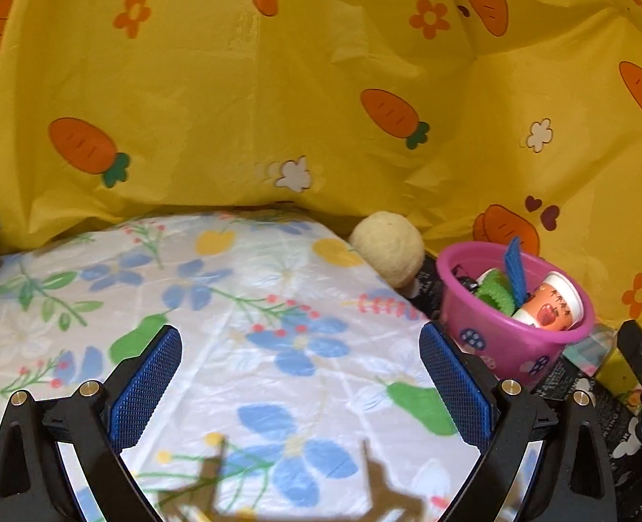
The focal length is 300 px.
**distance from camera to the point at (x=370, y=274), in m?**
0.42m, roughly.

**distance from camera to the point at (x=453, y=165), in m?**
0.58m, roughly.

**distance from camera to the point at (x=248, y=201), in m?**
0.47m, roughly.

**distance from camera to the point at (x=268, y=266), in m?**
0.39m, roughly.

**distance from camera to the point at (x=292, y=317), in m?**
0.33m, roughly.

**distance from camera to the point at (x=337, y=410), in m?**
0.23m, roughly.

